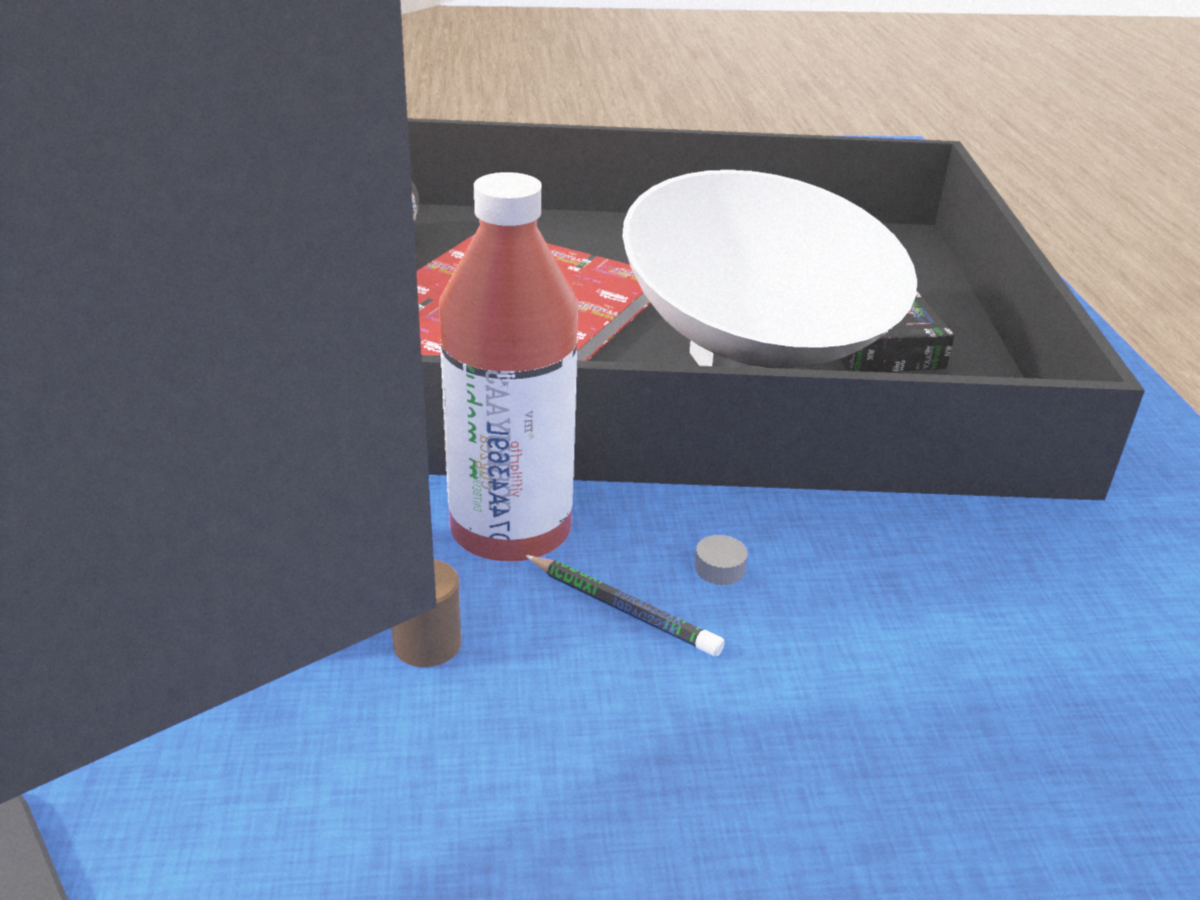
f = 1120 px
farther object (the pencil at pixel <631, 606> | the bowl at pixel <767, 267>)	the bowl
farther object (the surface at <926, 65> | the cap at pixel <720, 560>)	the surface at <926, 65>
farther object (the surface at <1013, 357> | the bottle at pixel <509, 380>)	the surface at <1013, 357>
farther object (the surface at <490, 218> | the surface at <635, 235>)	the surface at <635, 235>
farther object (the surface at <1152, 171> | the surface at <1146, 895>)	the surface at <1152, 171>
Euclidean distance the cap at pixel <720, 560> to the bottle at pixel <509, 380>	14.6 cm
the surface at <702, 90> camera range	397.3 cm
